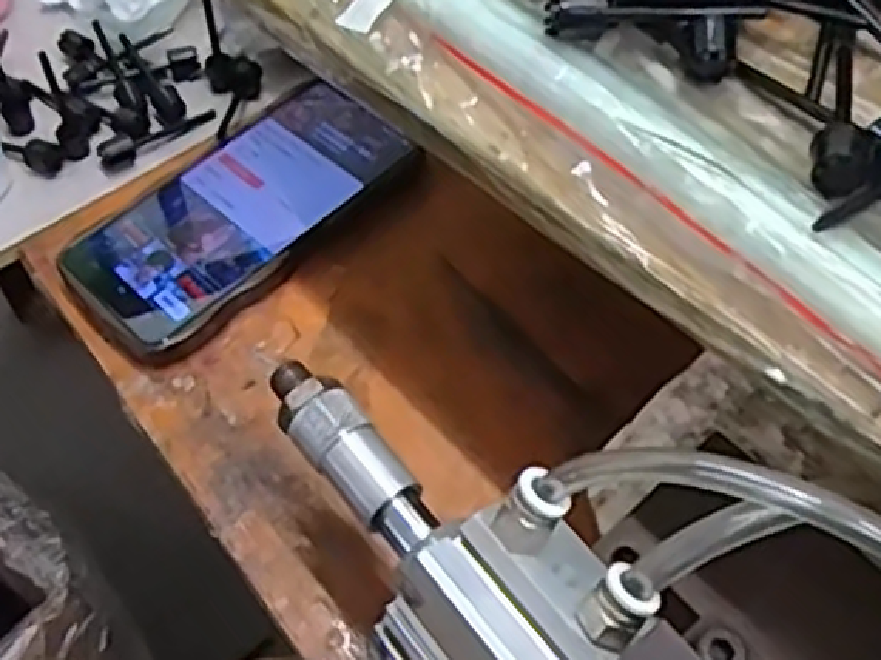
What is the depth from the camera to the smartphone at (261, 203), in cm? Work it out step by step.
Edge pixels: (95, 327), (389, 125)
True span across the line of sight ≈ 16.3 cm
Apparent span = √((389 − 95)² + (327 − 125)²) = 357 px
Focal length ≈ 1020 px
Distance from the camera = focal length × true span ÷ apparent span = 1020 × 16.3 ÷ 357 = 46.6 cm
